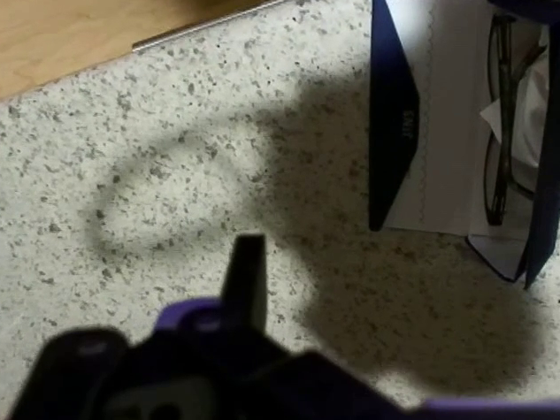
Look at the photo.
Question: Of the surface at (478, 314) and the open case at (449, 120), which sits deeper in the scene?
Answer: the surface at (478, 314)

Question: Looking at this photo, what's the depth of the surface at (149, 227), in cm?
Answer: 55.2 cm

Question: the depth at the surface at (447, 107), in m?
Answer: 0.410 m

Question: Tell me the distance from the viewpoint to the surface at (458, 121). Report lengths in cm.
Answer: 41.2 cm

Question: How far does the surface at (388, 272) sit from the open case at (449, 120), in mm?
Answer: 137 mm

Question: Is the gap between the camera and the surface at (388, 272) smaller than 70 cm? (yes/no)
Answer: yes

